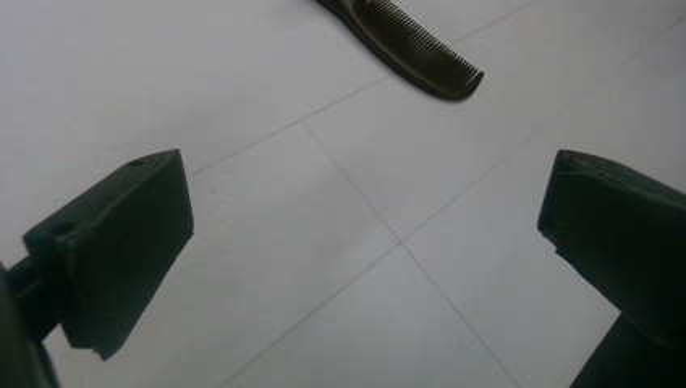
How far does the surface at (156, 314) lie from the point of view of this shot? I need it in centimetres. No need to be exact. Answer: 15
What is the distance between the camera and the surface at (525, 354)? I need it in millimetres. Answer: 179
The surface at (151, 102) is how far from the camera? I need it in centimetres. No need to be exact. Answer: 20
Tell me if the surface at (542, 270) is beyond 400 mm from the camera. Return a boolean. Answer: false
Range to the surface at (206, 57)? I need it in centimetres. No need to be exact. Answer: 22
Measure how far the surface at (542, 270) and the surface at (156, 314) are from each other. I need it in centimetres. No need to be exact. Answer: 20
